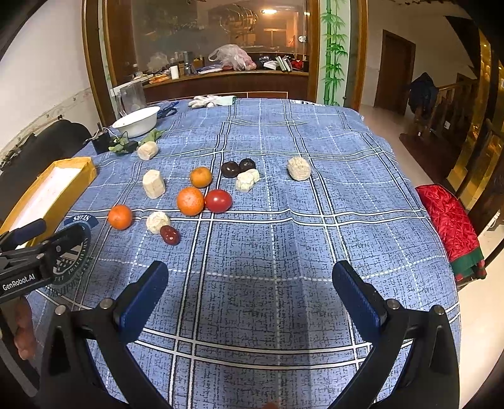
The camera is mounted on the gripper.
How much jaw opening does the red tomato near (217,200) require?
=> ~3.3 centimeters.
